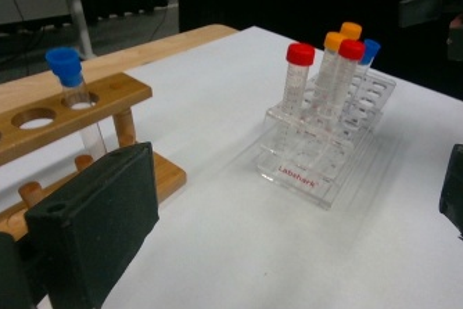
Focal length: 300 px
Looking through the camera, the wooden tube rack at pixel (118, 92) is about 21.8 cm away.
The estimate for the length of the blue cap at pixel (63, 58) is 2.4 cm.
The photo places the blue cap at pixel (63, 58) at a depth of 17.4 cm.
